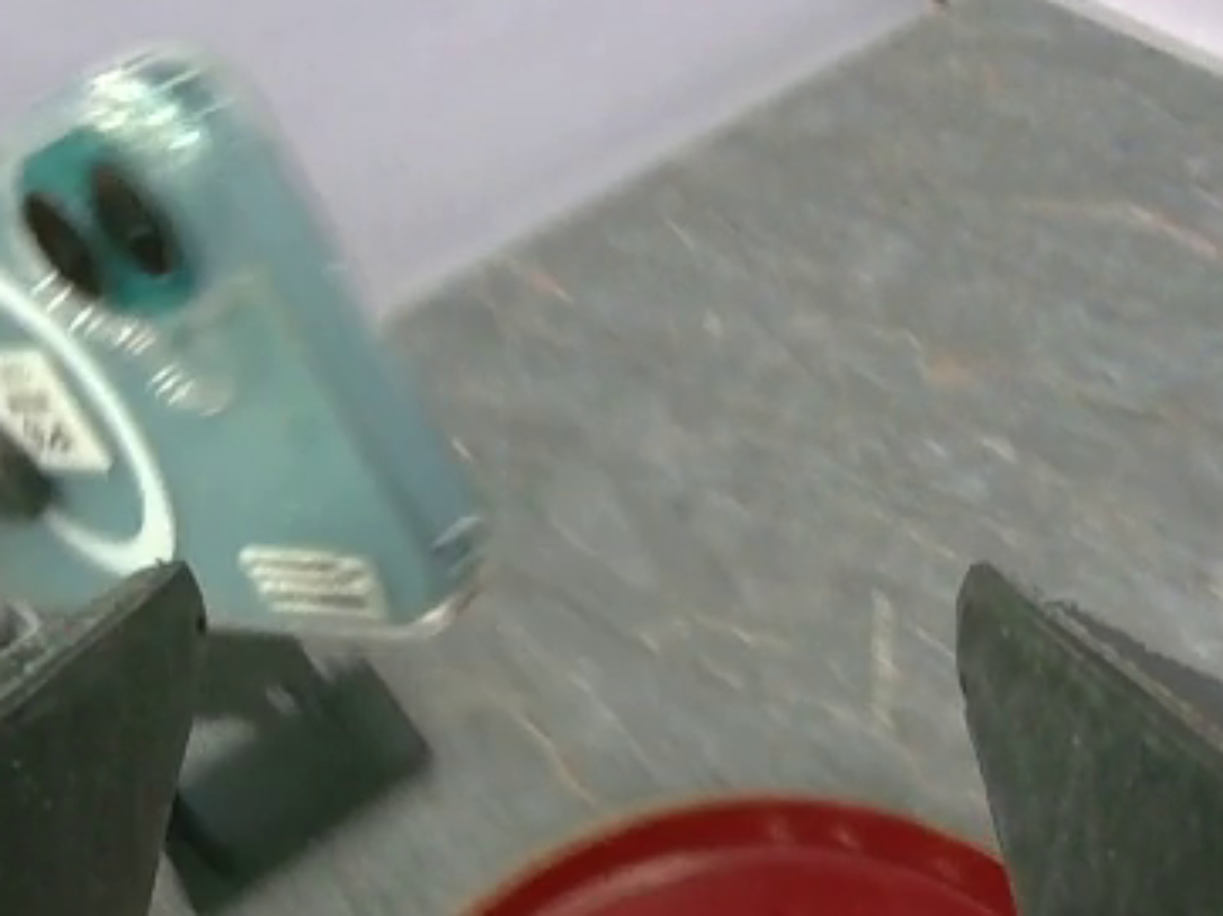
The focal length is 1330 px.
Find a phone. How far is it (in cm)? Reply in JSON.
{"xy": [119, 272], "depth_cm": 15.1}
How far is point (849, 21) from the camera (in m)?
0.938
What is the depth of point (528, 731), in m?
0.559
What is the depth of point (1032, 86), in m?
0.786
